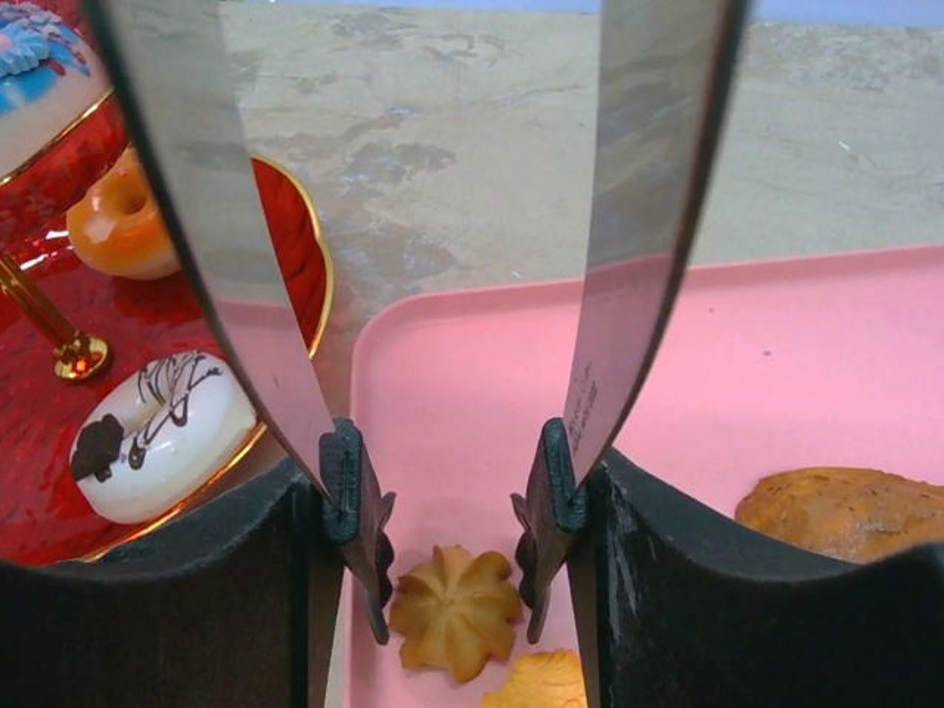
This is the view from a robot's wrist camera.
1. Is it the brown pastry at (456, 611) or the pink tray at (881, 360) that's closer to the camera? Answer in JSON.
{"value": "brown pastry"}
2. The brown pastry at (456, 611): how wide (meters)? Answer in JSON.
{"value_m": 0.039}
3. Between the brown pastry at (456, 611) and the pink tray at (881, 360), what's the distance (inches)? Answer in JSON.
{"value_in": 7.9}
